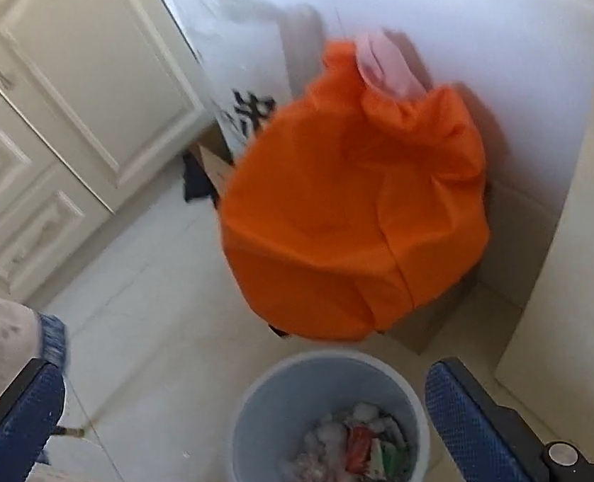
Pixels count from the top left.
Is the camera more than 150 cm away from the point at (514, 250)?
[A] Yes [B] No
B
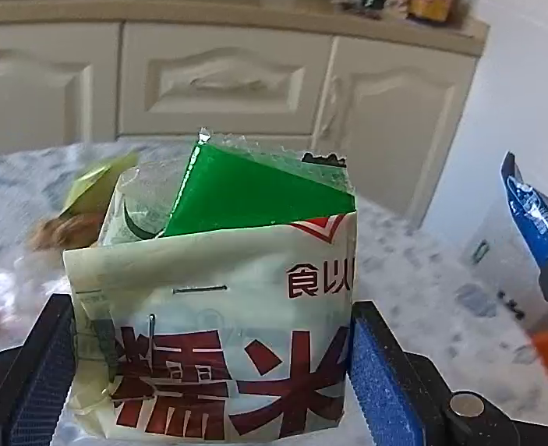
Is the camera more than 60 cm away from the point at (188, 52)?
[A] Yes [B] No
A
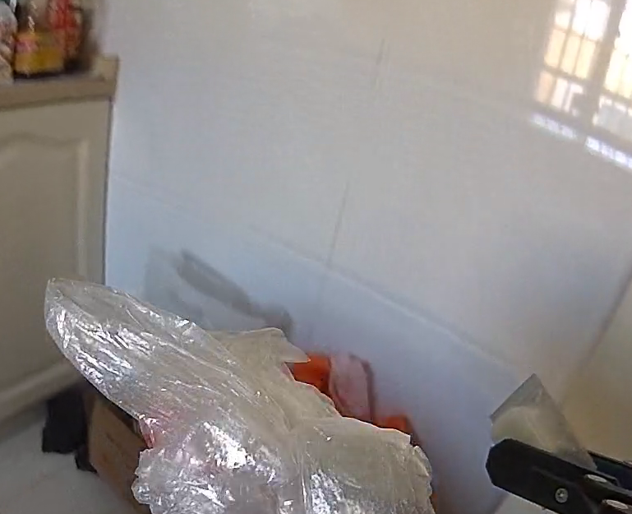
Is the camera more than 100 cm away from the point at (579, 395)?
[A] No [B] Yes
A
